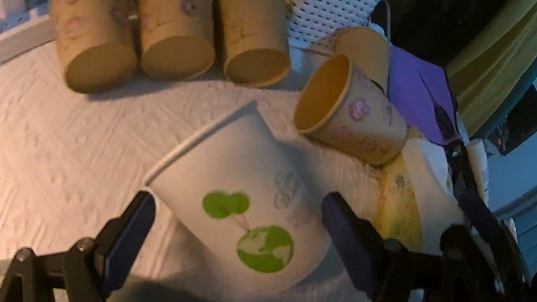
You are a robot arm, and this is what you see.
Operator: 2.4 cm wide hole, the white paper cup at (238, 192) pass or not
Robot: no
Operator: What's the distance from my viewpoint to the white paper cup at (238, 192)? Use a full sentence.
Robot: The depth of the white paper cup at (238, 192) is 94 mm.
